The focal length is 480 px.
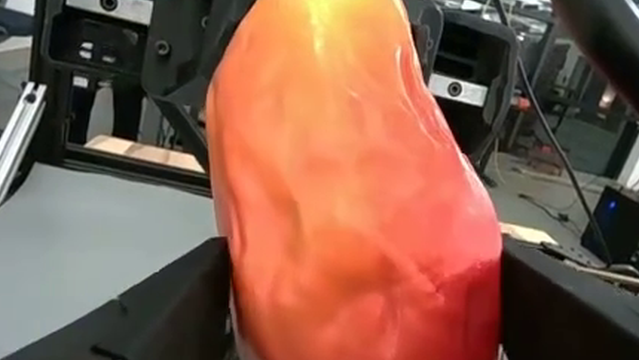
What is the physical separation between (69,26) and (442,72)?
156 mm

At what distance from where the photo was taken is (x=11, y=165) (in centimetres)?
48.4

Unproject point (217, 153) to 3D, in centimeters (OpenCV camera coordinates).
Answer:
(-2.1, -0.5, 10.0)

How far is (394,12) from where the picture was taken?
9.7 cm

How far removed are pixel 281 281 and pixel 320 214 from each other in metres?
0.014

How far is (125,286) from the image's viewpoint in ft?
1.326

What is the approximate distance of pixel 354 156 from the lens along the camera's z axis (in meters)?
0.088

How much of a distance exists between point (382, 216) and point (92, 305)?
1.153 feet

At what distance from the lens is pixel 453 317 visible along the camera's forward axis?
0.281ft

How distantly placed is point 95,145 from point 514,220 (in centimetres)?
329.2

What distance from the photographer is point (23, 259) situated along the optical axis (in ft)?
1.317

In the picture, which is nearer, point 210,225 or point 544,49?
point 210,225

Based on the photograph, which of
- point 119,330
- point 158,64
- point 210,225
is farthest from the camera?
point 210,225

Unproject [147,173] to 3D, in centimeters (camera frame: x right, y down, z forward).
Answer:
(-21.5, -0.9, 60.7)

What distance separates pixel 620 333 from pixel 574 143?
5.293m

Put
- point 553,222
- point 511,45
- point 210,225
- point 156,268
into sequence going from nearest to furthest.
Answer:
point 511,45 → point 156,268 → point 210,225 → point 553,222

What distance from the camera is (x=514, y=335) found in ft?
0.299

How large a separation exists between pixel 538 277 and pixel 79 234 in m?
0.460

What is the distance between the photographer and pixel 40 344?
63 millimetres

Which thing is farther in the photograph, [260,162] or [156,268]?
[156,268]

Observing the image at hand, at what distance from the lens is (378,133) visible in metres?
0.090

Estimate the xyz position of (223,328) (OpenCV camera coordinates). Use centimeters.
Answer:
(-2.0, 3.0, 9.9)

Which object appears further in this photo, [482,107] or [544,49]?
[544,49]
